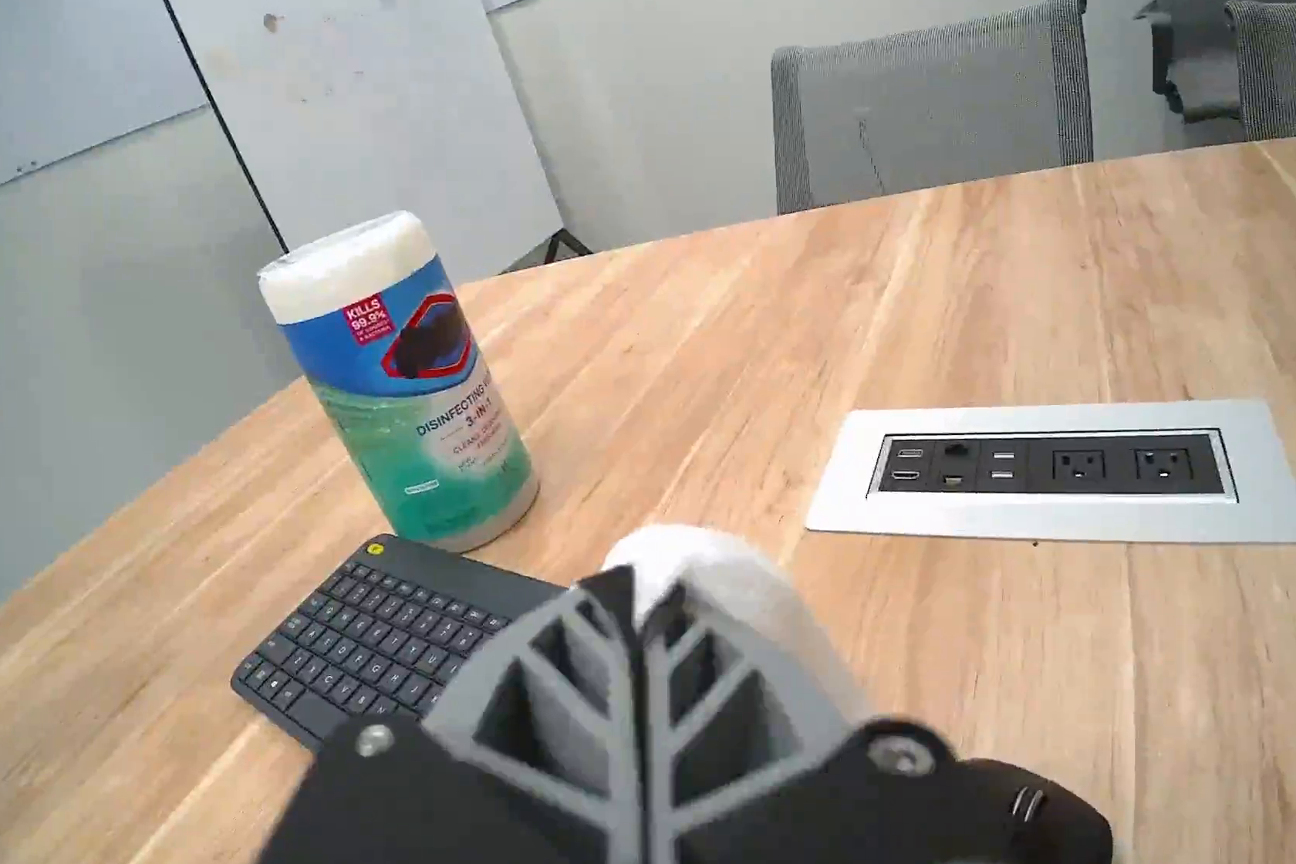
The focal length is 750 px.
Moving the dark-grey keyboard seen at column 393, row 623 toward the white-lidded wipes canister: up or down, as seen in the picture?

up

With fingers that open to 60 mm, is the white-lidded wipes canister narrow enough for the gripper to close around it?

no

